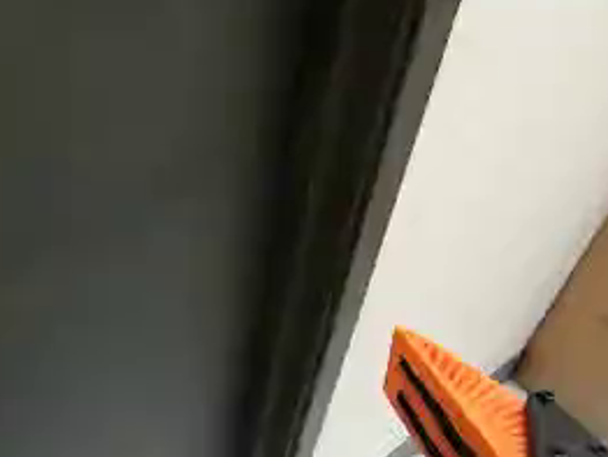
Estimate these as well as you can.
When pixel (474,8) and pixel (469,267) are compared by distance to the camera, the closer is pixel (474,8).
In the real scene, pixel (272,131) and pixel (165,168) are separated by 10 cm, point to point.
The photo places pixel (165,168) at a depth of 40 cm.
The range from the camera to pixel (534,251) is 88 cm.
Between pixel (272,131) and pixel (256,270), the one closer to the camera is pixel (272,131).
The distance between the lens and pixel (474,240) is 69 cm.
